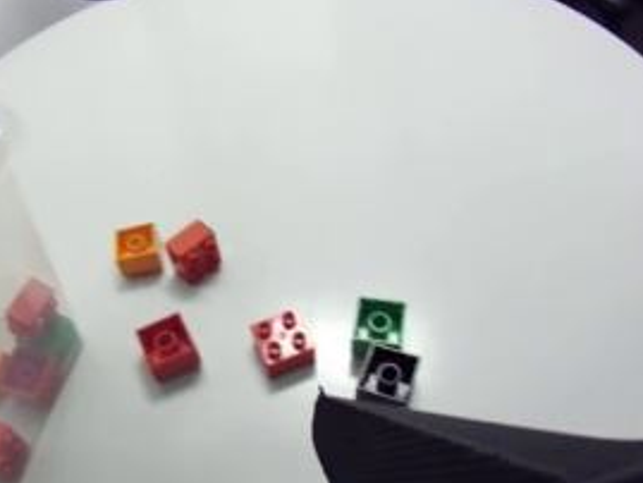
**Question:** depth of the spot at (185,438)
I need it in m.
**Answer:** 0.300 meters.

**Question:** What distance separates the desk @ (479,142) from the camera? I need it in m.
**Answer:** 0.470 meters.

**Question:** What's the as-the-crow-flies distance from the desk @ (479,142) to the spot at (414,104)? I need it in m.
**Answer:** 0.077 meters.

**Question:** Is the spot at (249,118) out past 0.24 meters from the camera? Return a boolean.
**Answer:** True

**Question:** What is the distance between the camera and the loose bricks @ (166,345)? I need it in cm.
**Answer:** 33.0 centimeters.

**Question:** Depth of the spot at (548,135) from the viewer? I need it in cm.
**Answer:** 47.7 centimeters.

